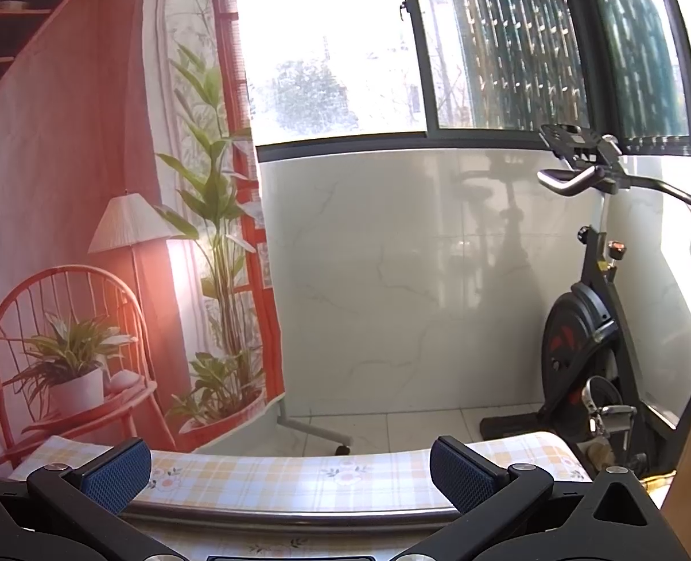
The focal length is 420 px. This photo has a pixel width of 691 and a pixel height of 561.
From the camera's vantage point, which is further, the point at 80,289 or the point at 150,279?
the point at 150,279

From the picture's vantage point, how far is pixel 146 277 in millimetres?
967

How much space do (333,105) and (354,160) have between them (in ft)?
0.874

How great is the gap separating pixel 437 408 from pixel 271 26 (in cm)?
161.2

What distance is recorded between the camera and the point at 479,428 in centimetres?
145.3

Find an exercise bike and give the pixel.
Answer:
(591,334)

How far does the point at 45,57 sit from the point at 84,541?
1030mm

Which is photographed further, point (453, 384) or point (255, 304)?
point (453, 384)

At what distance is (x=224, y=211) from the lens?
1186mm

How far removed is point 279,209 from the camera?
1461 millimetres

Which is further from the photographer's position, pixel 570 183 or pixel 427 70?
pixel 427 70

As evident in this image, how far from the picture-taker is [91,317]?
838mm

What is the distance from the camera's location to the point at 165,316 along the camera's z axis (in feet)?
3.342

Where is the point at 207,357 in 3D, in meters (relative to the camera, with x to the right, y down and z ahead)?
(-0.386, 0.213, 1.147)

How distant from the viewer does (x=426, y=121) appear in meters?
1.499

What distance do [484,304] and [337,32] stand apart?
3.767 feet

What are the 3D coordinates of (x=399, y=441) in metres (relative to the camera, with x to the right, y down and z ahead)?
(0.200, 0.562, 1.439)

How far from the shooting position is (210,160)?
113.4 cm
